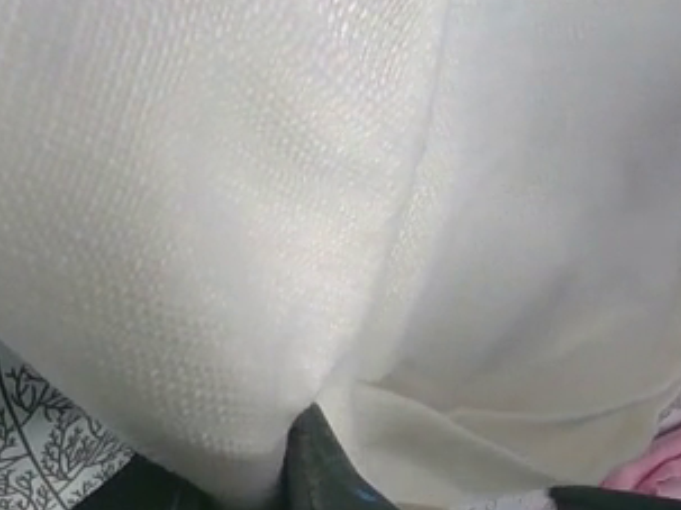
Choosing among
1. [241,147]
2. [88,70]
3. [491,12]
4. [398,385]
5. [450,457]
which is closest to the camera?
[88,70]

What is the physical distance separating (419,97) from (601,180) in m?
0.067

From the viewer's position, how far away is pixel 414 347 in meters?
0.183

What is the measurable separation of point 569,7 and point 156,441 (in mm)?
92

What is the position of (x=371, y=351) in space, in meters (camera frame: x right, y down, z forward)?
(0.006, 0.019, 0.173)

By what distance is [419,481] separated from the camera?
22.0 centimetres

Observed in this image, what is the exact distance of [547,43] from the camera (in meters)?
0.146

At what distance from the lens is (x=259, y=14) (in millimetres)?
103

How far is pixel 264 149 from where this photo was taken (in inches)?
4.53

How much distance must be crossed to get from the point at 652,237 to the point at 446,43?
0.344 ft

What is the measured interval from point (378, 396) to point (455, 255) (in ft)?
0.119

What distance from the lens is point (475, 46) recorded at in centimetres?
13.6

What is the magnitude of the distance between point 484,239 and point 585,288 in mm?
50

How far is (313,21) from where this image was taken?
0.108m

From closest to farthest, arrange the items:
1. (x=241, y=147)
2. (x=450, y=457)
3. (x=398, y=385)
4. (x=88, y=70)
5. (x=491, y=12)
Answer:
1. (x=88, y=70)
2. (x=241, y=147)
3. (x=491, y=12)
4. (x=398, y=385)
5. (x=450, y=457)

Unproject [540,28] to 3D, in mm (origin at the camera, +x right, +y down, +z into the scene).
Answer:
(31, -35, 143)

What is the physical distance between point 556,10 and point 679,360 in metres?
0.152

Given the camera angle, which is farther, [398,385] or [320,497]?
[398,385]

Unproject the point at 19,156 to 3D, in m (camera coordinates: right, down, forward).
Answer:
(-0.033, -0.010, 0.090)

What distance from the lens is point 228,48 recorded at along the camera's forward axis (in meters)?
0.102

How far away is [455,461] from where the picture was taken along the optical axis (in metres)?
0.221

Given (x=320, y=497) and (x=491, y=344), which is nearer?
(x=320, y=497)

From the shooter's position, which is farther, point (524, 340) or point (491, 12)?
point (524, 340)
